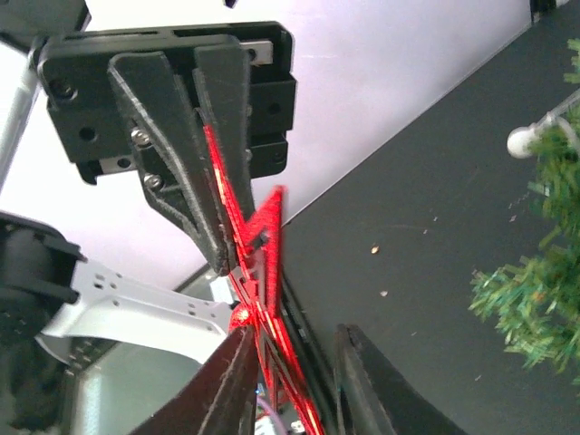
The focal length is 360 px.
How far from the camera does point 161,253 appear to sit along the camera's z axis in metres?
0.734

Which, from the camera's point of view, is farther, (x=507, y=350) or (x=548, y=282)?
(x=507, y=350)

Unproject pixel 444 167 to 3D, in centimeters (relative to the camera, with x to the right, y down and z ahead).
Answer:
(25.9, -8.4, 57.8)

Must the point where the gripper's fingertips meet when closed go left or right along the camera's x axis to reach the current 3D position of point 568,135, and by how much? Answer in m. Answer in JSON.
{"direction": "right", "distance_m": 0.131}

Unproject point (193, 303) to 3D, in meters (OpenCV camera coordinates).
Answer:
(-0.110, 0.100, 0.421)

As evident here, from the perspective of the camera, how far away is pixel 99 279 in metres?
0.349

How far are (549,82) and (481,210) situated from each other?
0.252 meters

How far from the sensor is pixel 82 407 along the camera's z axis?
0.759 metres

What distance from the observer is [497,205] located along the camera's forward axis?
0.493 m

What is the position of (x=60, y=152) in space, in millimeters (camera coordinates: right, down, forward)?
(-359, -105, 557)

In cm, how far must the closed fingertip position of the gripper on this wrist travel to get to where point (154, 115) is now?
8.1

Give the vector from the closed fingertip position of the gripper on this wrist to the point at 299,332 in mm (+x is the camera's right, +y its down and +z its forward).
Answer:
(18, 147, 468)

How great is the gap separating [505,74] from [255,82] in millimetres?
630

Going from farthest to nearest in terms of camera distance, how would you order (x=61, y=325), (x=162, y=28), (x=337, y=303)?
(x=337, y=303), (x=61, y=325), (x=162, y=28)

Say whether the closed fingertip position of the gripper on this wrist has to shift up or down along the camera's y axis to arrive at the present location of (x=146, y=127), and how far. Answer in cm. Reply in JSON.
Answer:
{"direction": "up", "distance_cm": 6.2}

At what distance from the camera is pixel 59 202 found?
0.602 metres

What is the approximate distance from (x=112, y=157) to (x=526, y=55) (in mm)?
717

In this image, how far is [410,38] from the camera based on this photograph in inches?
25.07

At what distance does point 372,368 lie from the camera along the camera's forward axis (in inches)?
2.55

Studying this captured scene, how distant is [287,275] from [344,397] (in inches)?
23.26

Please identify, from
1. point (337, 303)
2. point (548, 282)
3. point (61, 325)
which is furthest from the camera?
point (337, 303)

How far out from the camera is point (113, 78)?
0.116 metres

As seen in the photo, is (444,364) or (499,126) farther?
(499,126)

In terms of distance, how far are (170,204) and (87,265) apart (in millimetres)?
260

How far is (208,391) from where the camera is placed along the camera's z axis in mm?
62

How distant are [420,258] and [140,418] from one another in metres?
0.573

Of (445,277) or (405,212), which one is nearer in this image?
(445,277)
